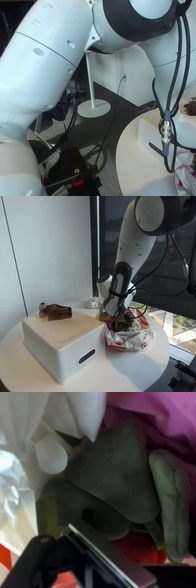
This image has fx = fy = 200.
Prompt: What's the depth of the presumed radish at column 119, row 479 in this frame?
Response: 0.120 m

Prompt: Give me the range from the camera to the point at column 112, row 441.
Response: 0.115 m

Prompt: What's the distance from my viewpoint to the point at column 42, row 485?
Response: 0.125 m

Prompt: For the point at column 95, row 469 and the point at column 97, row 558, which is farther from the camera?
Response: the point at column 95, row 469

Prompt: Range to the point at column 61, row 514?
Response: 0.132 m

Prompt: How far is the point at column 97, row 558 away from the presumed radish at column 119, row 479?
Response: 0.049 m

